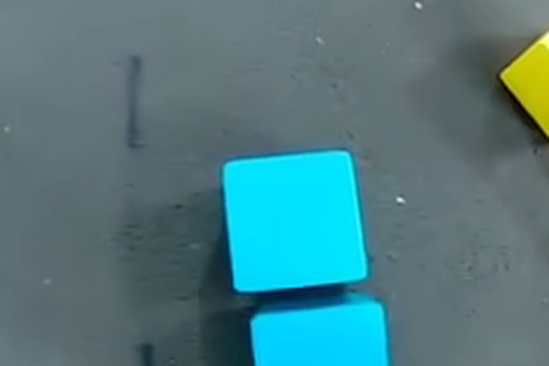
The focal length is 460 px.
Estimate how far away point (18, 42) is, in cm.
12.9
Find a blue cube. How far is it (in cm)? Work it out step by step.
Location: (295, 234)
Edge pixels: (226, 228), (361, 214)
Span in the image = √((361 − 226)² + (228 − 214)²) = 136 px
Physical span ≈ 3.0 cm
Depth = focal length × physical span ÷ span in the image = 460 × 3.0 ÷ 136 = 10.1 cm
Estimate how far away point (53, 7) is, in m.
0.13
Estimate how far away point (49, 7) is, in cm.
13.0
